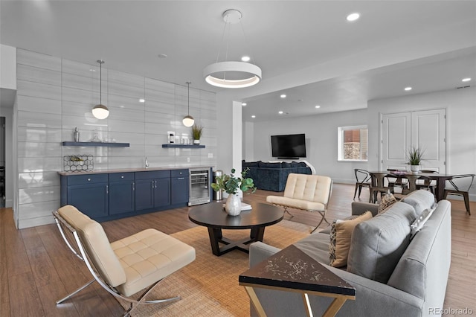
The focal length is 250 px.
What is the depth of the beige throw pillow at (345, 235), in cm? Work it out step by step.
Opposite edges: (368, 210), (337, 268)
True size ~ 41.3 cm
Size in pixels = sqrt((368 - 337)**2 + (268 - 210)**2) = 66 px
Depth = focal length * true size / size in pixels = 250 * 41.3 / 66 = 156.4 cm
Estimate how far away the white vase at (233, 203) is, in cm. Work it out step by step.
Opposite edges: (233, 194), (233, 216)
True size ~ 25.7 cm
Size in pixels = 216 - 194 = 22 px
Depth = focal length * true size / size in pixels = 250 * 25.7 / 22 = 292.0 cm
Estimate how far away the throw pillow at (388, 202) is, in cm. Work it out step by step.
Opposite edges: (377, 213), (397, 199)
True size ~ 21.5 cm
Size in pixels = sqrt((397 - 377)**2 + (213 - 199)**2) = 24 px
Depth = focal length * true size / size in pixels = 250 * 21.5 / 24 = 224.0 cm
